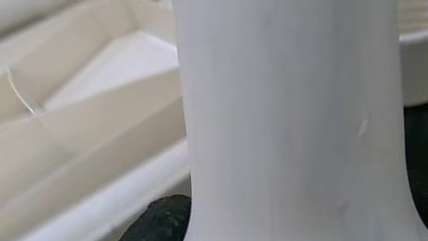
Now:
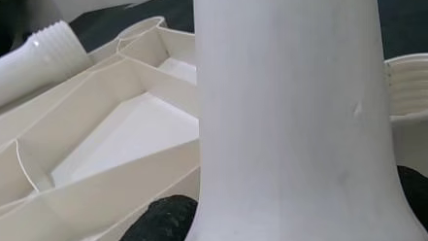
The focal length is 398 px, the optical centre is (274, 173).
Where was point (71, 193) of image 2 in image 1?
[68, 115]
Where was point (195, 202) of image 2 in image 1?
on the gripper
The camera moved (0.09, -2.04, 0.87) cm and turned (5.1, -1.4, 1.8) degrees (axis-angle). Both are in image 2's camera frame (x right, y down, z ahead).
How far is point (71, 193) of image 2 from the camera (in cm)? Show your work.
In image 1: (68, 115)
Lens distortion: small
With the camera's turn undone = (68, 115) rotated by (-5.1, 1.4, -1.8) degrees = (81, 157)
Shift in y = 157 - 193 = -36 px
Pixels from centre = 157 - 173 = -16 px
Depth = (focal length * move down - pixels from centre * move ahead) / shift = (398 * (-2.04) - (-16) * 0.87) / (-36) = (-811.92 - (-13.92)) / (-36) = -798 / (-36) = 22.2 cm
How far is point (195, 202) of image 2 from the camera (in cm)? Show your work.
In image 1: it moves with the camera, so can't triangulate
Estimated depth ~ 8.6 cm
